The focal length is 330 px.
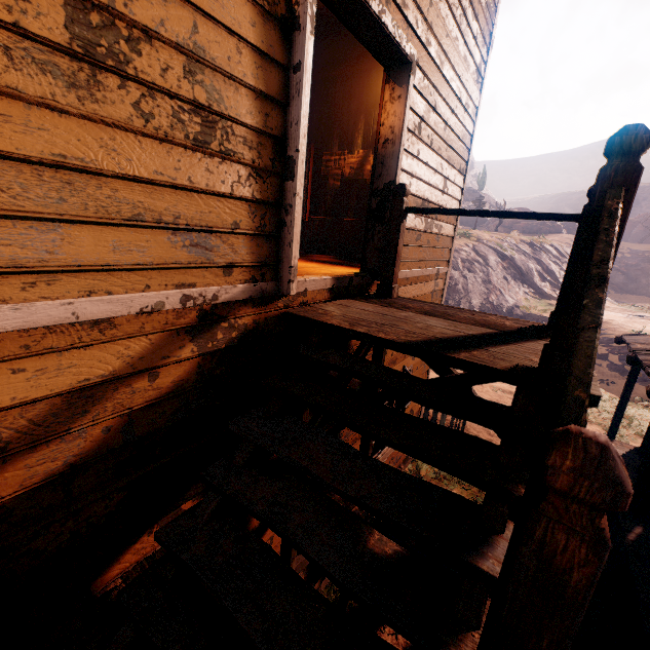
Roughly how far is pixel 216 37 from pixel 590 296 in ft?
7.13

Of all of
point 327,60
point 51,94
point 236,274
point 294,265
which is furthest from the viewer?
point 327,60

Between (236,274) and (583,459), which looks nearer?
(583,459)

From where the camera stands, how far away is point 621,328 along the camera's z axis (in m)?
18.6

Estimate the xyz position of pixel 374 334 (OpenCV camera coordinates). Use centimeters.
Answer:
(33, 6, 218)

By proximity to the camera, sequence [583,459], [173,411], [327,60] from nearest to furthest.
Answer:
[583,459]
[173,411]
[327,60]

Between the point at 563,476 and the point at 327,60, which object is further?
the point at 327,60

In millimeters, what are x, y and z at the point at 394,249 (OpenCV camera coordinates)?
(738, -808, 3480)

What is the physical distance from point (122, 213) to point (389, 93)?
3.12 meters

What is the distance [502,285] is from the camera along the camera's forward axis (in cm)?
2457

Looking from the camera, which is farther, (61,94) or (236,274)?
(236,274)

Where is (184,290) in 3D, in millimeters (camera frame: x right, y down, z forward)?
(-827, -207, 1926)

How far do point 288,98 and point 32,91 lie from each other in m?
1.47

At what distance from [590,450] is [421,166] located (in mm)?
4400

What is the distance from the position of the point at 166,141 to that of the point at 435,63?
3.84m

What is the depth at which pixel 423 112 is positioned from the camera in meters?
3.99

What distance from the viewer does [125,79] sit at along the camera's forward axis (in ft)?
4.83

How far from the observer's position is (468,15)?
4.44 m

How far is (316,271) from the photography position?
427 centimetres

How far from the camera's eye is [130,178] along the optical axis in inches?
61.7

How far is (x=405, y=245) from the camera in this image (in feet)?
14.7

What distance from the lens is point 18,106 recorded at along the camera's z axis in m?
1.22

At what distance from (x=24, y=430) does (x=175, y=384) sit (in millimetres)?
708
